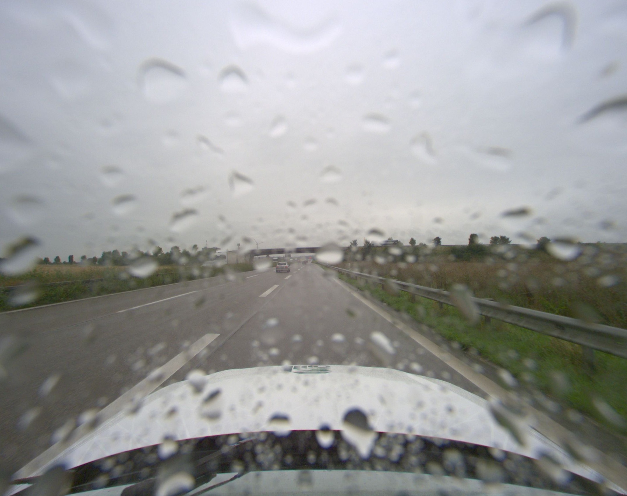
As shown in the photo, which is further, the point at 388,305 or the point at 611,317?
the point at 388,305

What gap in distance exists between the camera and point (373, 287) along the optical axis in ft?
48.8

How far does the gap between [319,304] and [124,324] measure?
222 inches

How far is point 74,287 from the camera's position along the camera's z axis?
11623mm

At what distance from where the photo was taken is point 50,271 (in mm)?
11751

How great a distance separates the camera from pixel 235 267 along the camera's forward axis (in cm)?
3899

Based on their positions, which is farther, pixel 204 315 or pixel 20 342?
pixel 204 315

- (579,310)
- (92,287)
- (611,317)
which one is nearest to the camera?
(611,317)

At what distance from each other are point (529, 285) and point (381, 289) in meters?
5.63

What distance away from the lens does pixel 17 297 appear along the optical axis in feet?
30.4

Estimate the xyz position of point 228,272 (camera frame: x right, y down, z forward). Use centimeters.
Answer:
(-1068, 304, 3453)

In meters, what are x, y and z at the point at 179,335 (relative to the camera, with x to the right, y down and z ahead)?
(-2.84, 1.81, 5.78)

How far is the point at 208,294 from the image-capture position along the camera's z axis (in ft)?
42.6

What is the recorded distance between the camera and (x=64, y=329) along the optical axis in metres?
6.21

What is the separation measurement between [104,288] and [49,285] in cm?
245

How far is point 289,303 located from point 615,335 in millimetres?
8048

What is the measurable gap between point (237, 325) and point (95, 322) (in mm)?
3856

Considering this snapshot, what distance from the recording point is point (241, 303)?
10.1 meters

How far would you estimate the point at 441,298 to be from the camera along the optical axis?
7.01 metres

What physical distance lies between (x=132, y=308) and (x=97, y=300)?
344 centimetres

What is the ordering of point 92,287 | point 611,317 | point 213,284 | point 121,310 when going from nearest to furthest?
point 611,317
point 121,310
point 92,287
point 213,284

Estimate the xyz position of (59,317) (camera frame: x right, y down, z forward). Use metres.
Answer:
(-7.27, 1.97, 7.71)

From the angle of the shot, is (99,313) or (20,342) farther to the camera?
(99,313)
